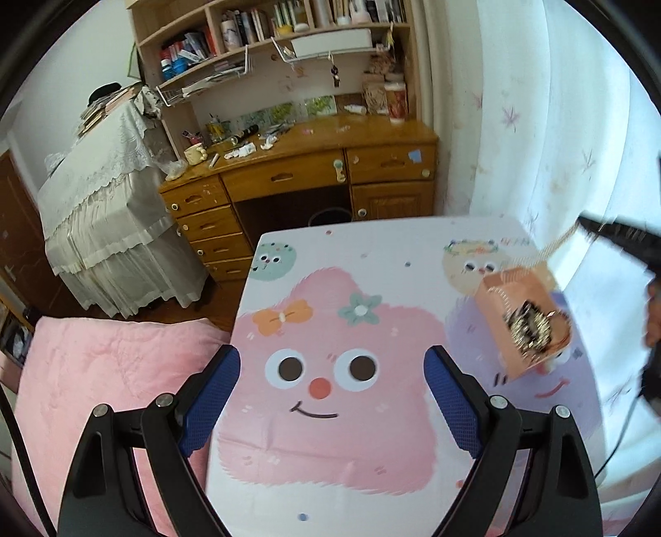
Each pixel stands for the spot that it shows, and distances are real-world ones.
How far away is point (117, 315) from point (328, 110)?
6.524 ft

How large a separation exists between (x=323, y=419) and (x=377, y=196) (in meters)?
0.84

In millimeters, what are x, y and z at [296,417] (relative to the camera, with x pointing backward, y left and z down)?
(-328, 48, 199)

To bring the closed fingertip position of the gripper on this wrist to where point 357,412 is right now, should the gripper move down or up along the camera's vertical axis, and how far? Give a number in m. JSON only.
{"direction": "down", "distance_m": 0.150}

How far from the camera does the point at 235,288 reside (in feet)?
4.55

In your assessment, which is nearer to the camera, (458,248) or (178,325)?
(458,248)

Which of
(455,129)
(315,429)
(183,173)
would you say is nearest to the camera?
(315,429)

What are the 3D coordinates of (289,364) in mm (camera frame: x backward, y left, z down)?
(-385, 63, 135)

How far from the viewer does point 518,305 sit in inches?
14.47

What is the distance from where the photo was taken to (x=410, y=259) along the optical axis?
0.48 meters

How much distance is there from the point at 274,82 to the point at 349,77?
384 millimetres

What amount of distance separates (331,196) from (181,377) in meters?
0.90

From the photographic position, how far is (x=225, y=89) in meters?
1.00

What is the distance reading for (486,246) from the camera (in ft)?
1.55

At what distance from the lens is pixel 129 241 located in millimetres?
988

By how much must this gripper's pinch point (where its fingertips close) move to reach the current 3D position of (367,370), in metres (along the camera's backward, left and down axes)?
(-0.228, -0.058, 0.100)

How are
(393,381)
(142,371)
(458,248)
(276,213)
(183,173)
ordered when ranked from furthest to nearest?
(276,213)
(183,173)
(142,371)
(458,248)
(393,381)

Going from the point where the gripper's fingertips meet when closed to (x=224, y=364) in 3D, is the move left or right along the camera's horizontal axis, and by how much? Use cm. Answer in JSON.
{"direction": "left", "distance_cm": 4.5}

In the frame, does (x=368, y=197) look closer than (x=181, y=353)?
No

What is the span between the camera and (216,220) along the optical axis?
3.451 feet

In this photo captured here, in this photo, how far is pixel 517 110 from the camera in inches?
14.16

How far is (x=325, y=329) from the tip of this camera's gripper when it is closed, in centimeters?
29.1

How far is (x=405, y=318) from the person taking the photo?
40.4cm

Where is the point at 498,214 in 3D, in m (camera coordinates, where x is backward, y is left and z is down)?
(-0.557, -0.452, -0.175)

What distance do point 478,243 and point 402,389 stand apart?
36.0 centimetres

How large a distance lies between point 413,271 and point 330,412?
29.4cm

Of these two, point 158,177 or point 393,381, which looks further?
point 158,177
